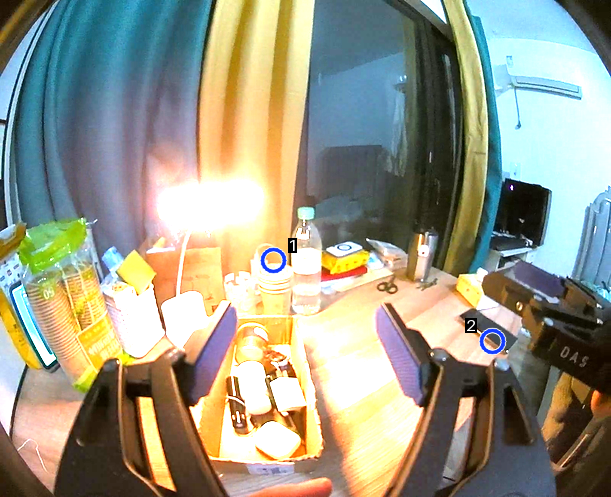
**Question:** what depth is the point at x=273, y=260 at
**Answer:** 63.0 cm

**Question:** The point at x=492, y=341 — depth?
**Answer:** 34.8 cm

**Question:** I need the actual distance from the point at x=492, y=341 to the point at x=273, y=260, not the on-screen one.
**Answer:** 58.5 cm

